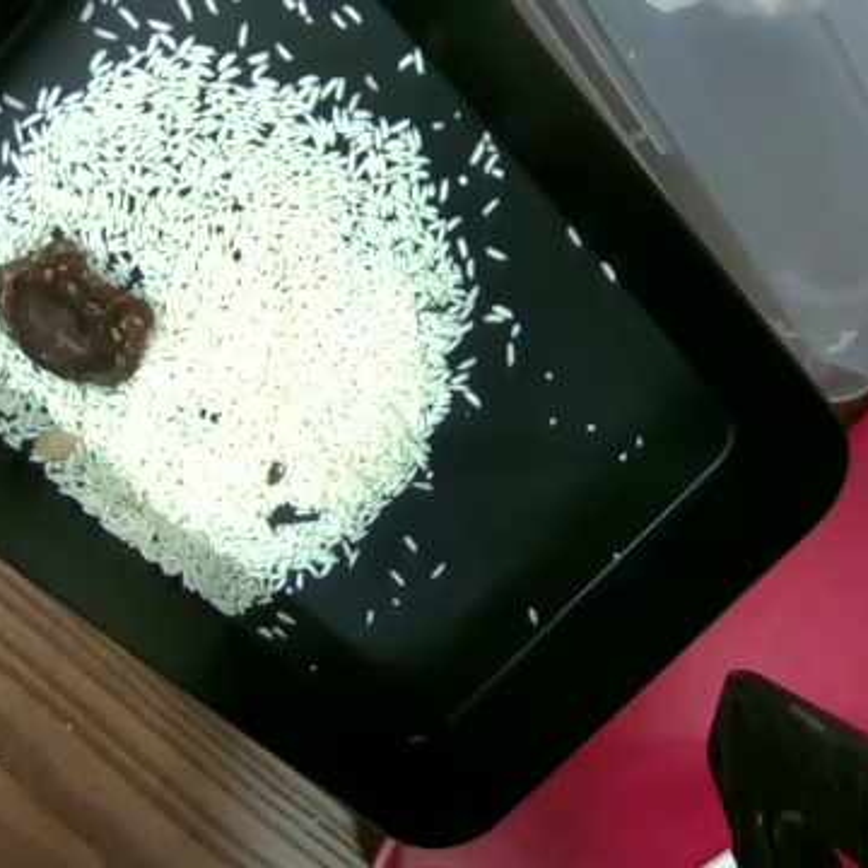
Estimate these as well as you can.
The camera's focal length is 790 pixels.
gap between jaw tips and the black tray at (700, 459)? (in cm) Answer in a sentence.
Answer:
It measures 21.4 centimetres.
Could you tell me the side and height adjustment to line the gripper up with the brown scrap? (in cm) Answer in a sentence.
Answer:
Move 6.7 centimetres left and 1.3 centimetres up.
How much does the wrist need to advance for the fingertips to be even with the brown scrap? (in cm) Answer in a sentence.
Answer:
I'd say 11.9 centimetres.
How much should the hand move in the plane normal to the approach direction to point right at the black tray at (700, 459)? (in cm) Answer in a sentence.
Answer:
Move 12.4 centimetres right and 5.2 centimetres down.
